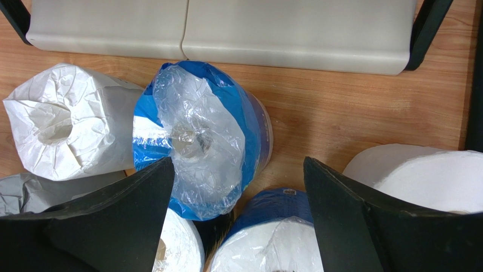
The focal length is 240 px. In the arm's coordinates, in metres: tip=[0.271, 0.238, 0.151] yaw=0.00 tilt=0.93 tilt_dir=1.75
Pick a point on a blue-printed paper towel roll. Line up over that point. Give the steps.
Blue-printed paper towel roll: at (202, 120)
Where the gripper would land: (237, 162)
Offset right in the picture ≈ -0.021 m
Offset up in the picture ≈ 0.026 m
Picture right, in the arm's axes = (cos(yaw), sin(yaw)) = (cos(0.00), sin(0.00)) = (1.000, 0.000)
Picture up, in the arm's axes = (-sin(yaw), cos(yaw)) = (0.000, 1.000)
Move = offset right · picture right + offset up · picture up = -0.021 · (1.000, 0.000) + 0.026 · (0.000, 1.000) = (-0.021, 0.026) m
Target = tip + move = (0.271, 0.238) + (-0.021, 0.026) = (0.250, 0.264) m
Distance to move = √((-0.021)² + 0.026²) = 0.033 m
Lined up already (within 0.02 m)? 0.033 ≥ 0.02, so no
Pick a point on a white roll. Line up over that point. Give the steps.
White roll: at (69, 108)
Where the gripper would land: (237, 162)
Offset right in the picture ≈ -0.151 m
Offset up in the picture ≈ 0.042 m
Picture right, in the arm's axes = (cos(yaw), sin(yaw)) = (cos(0.00), sin(0.00)) = (1.000, 0.000)
Picture up, in the arm's axes = (-sin(yaw), cos(yaw)) = (0.000, 1.000)
Move = offset right · picture right + offset up · picture up = -0.151 · (1.000, 0.000) + 0.042 · (0.000, 1.000) = (-0.151, 0.042) m
Target = tip + move = (0.271, 0.238) + (-0.151, 0.042) = (0.120, 0.280) m
Distance to move = √((-0.151)² + 0.042²) = 0.157 m
Lined up already (within 0.02 m)? 0.157 ≥ 0.02, so no
